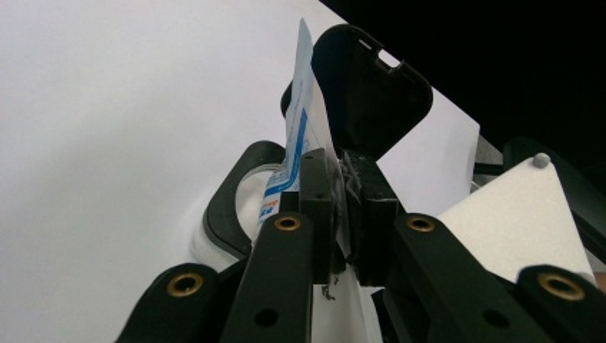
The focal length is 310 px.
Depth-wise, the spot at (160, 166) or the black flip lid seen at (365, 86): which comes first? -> the black flip lid seen at (365, 86)
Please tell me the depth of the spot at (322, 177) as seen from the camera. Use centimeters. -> about 9.5 centimeters
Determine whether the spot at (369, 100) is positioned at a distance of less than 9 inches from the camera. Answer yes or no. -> yes
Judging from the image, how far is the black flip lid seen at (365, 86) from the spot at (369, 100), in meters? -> about 0.008 meters
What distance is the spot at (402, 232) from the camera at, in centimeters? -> about 7.4 centimeters
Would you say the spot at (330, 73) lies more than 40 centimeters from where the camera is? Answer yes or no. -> no
